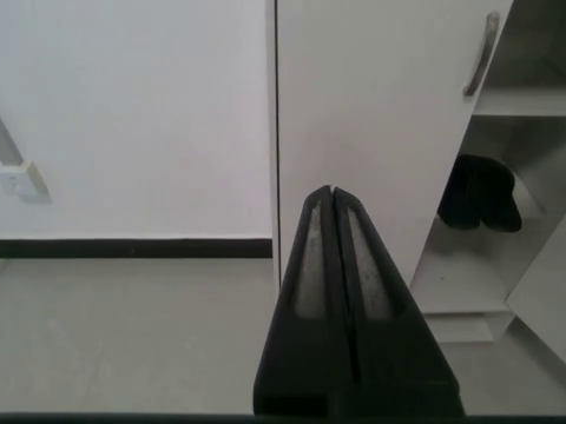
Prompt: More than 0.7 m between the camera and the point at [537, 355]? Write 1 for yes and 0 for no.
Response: 1

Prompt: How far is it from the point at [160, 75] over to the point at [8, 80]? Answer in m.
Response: 0.270 m

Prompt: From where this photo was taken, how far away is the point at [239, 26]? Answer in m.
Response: 0.643 m

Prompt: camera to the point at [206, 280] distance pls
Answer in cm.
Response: 96.5 cm

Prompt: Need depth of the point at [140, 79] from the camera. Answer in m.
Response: 0.705 m

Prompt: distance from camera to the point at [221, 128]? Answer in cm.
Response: 76.9 cm

